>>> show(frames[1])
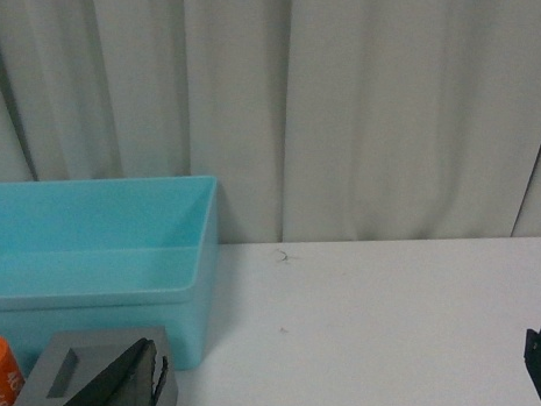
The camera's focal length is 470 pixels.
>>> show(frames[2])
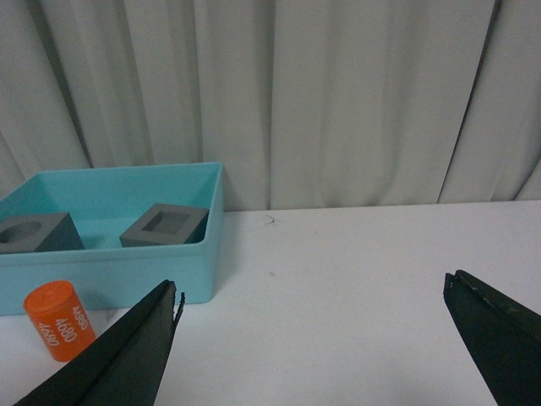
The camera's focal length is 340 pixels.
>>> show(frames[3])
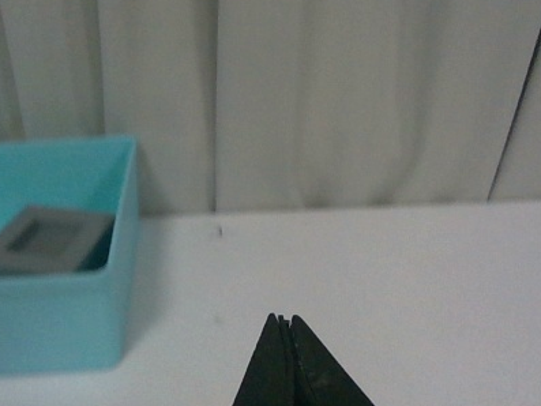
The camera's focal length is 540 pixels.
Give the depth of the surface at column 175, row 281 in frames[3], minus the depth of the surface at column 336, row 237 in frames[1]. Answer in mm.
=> -113
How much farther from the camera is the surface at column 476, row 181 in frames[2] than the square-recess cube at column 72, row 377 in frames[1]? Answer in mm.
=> 269
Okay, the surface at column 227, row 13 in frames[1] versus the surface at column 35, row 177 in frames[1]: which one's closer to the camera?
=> surface at column 227, row 13 in frames[1]
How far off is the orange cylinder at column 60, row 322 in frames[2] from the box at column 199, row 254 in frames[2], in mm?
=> 154
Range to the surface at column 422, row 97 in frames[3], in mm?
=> 578
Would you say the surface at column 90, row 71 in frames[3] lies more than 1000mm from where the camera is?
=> No
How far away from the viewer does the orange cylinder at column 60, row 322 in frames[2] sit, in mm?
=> 339
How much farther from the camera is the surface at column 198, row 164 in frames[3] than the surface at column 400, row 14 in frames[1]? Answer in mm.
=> 89
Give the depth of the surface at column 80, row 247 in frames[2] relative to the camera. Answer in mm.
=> 508
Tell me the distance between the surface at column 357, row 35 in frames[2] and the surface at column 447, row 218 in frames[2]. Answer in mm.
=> 349
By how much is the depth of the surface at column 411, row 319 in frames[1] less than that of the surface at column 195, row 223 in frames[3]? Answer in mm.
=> 112
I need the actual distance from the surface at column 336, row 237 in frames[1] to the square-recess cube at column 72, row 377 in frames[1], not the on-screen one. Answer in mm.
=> 381
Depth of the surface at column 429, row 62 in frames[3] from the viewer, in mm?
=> 556
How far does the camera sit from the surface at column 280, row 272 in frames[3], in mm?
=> 533
